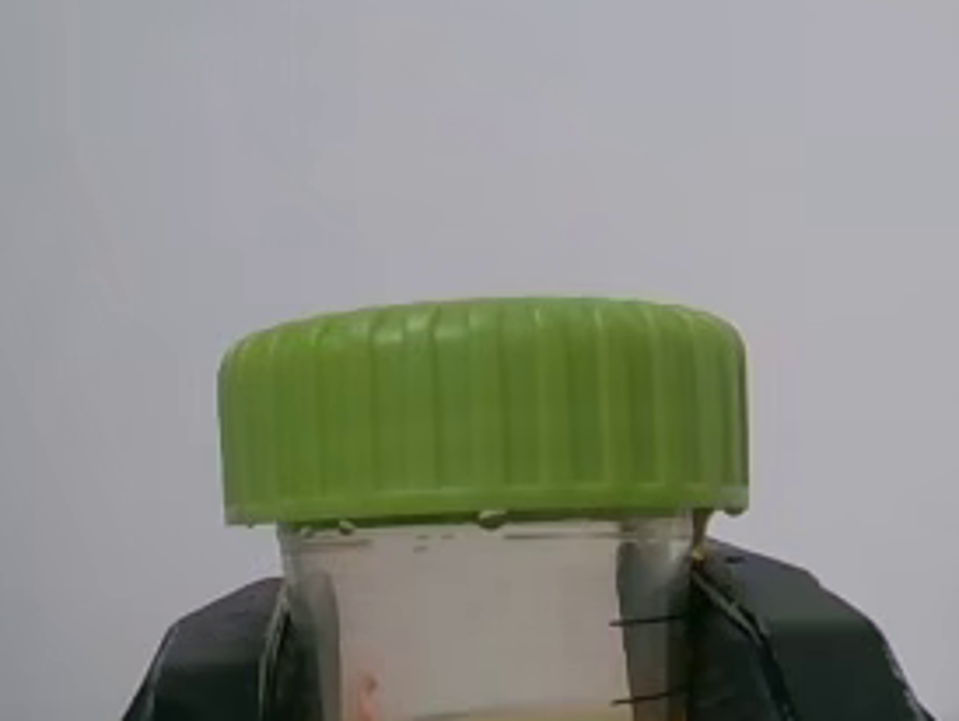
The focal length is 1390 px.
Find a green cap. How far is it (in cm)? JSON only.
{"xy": [446, 407], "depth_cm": 7.7}
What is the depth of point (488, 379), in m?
0.08
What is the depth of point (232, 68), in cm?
77.5
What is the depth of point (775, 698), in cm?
7.4
